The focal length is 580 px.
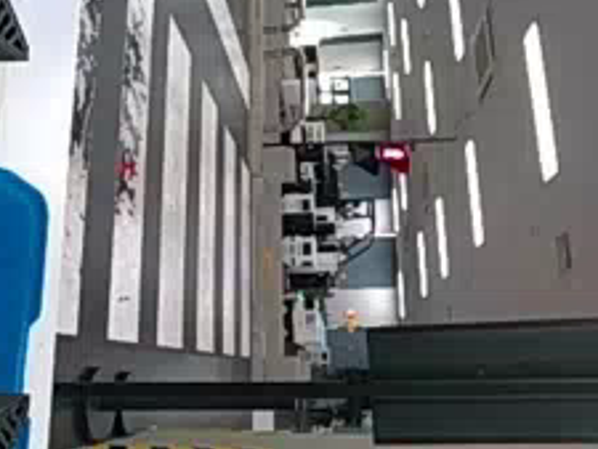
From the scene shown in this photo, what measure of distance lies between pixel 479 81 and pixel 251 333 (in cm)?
376.9

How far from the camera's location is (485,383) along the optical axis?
1616 mm

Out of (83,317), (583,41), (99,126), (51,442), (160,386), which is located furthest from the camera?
(583,41)

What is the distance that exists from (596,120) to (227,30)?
3673 mm

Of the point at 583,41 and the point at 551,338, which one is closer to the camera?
the point at 551,338

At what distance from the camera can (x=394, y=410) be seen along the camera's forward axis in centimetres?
167.9

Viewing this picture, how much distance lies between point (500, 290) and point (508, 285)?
0.262m

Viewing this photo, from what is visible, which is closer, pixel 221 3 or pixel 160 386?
pixel 160 386

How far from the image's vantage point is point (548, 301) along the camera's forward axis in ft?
15.355

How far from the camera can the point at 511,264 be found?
18.310 feet

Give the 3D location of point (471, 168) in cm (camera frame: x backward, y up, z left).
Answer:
(-665.9, 62.4, -190.2)

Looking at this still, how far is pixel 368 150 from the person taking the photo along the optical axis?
7.517 metres

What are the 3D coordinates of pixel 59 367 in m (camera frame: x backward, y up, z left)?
(-2.182, -0.565, 0.941)

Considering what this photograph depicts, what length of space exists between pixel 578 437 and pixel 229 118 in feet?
15.650

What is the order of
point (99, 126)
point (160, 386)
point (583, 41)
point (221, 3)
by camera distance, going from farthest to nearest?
point (221, 3) → point (583, 41) → point (99, 126) → point (160, 386)

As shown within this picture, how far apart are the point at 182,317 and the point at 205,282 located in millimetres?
753

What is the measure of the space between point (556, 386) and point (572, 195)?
2.913 m

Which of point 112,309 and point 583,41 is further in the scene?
point 583,41

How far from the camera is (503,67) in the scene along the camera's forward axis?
561.3 centimetres

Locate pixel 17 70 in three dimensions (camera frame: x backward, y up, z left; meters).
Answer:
(-0.615, 0.173, 0.315)

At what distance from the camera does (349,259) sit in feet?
31.113

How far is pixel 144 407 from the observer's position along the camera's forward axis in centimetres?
171.8

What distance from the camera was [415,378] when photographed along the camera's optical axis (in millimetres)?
1659
